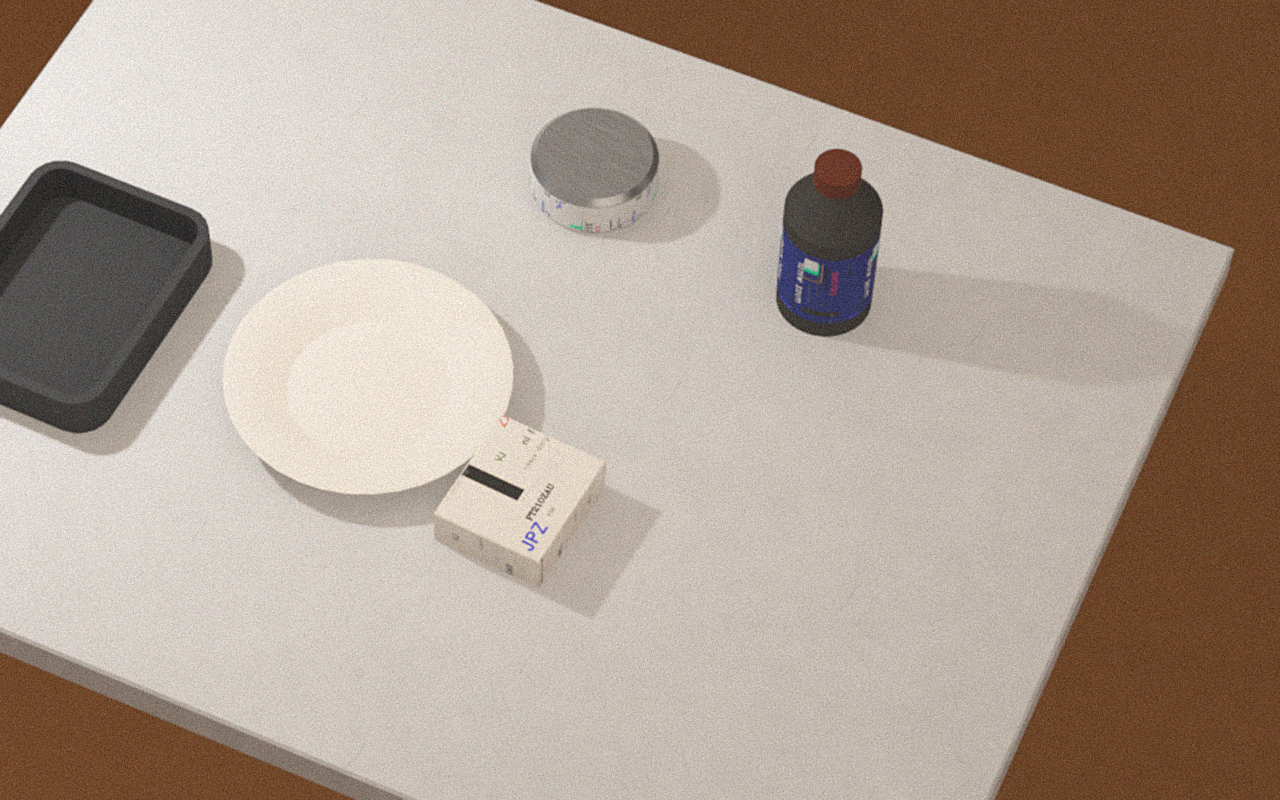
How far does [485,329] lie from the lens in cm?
226.0

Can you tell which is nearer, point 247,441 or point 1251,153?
point 247,441

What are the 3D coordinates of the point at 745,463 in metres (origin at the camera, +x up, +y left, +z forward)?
(-0.040, -0.066, 2.225)

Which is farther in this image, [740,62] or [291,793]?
[740,62]

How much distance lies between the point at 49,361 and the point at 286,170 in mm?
215

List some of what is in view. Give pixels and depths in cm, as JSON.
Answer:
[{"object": "bottle", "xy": [829, 247], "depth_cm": 220.8}, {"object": "box", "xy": [519, 500], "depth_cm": 217.0}]

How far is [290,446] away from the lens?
7.252 ft

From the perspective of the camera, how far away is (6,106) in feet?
11.79

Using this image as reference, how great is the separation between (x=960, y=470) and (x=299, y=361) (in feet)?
1.40

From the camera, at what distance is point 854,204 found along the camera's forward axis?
220.2cm

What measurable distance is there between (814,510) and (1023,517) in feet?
0.43

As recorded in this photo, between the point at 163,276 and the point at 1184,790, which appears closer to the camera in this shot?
the point at 163,276

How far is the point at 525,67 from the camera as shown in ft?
7.91

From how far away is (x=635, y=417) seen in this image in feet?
7.36

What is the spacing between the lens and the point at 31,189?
229.8 centimetres

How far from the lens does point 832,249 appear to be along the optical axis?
2209 mm

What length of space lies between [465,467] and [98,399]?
235 millimetres

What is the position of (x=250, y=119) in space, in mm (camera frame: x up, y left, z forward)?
(189, 262, 2378)
